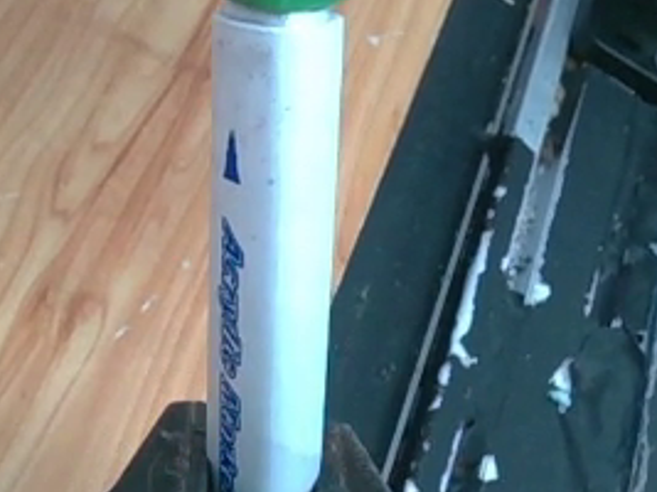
Looking at pixel column 623, row 47 and pixel column 535, row 232, what sits nearer the lens is pixel column 535, row 232.
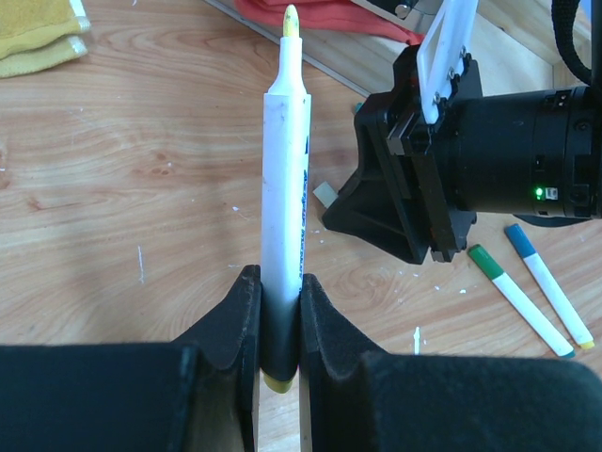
Looking at pixel column 37, row 30 and pixel column 224, row 66, what sits nearer the lens is pixel column 37, row 30.
